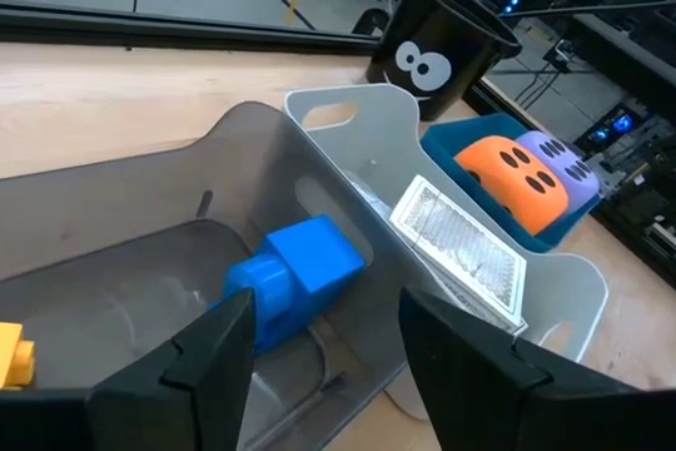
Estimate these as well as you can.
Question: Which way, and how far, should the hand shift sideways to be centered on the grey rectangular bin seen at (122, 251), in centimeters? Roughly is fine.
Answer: That's 10 centimeters left.

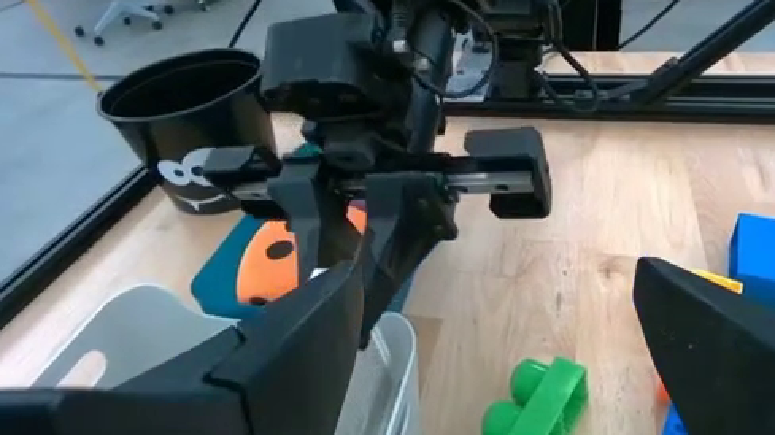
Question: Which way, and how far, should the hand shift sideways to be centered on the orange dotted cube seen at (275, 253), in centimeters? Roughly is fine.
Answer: That's 12 centimeters left.

